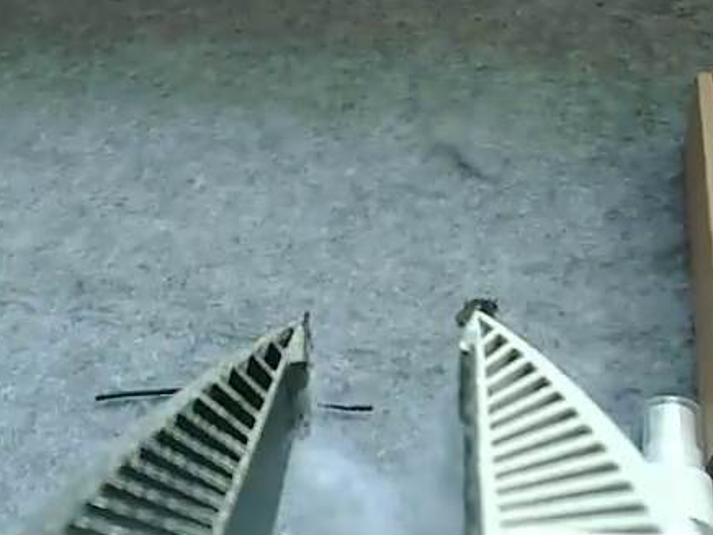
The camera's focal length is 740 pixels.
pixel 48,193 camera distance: 14.4 in.
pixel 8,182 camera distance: 14.7 in.
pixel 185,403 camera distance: 4.3 in.
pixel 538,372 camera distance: 4.5 in.
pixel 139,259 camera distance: 13.2 in.
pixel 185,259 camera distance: 13.0 in.
